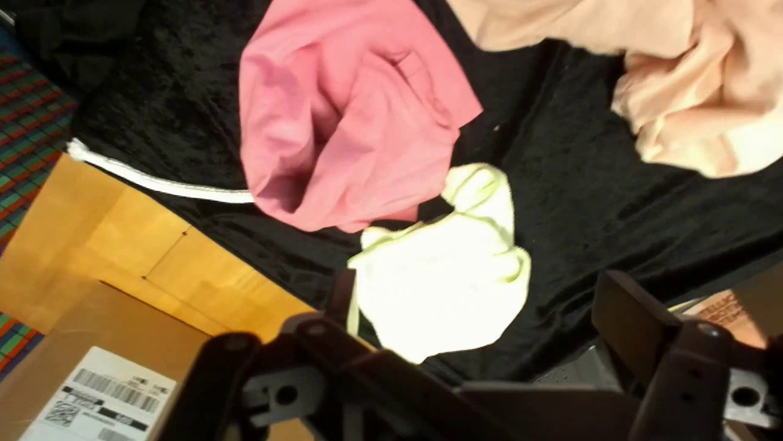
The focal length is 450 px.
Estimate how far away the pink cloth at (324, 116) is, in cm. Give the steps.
Actual size ≈ 19.9 cm
Opposite edges: (240, 116), (476, 116)
Size in pixels = 476 − 240 = 236 px
Distance from the camera = focal length × actual size / size in pixels = 450 × 19.9 / 236 = 37.9 cm
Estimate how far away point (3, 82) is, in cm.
113.3
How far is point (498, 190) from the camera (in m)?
0.405
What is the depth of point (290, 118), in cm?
34.0
